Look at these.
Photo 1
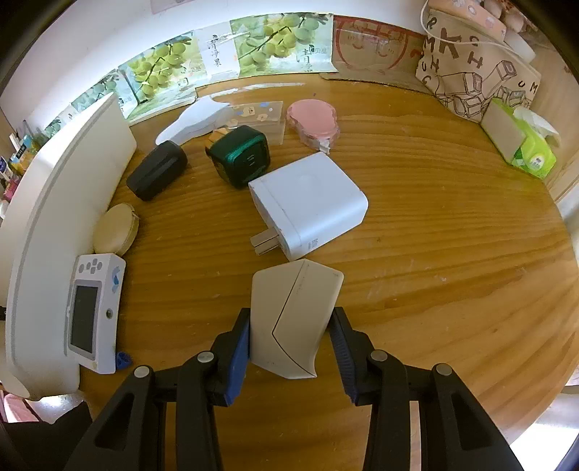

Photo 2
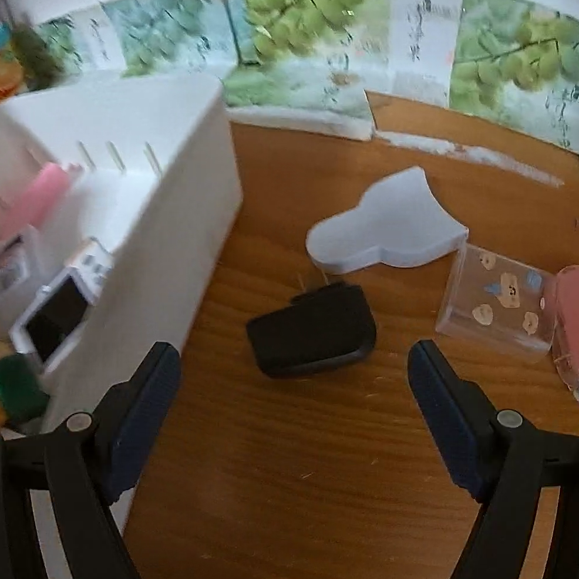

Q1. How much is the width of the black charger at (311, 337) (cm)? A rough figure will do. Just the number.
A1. 4

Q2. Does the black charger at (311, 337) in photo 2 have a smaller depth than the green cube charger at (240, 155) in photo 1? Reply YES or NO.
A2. NO

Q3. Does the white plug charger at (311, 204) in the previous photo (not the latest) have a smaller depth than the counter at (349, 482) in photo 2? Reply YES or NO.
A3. YES

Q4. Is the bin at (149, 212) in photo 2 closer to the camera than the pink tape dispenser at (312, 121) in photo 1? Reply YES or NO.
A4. YES

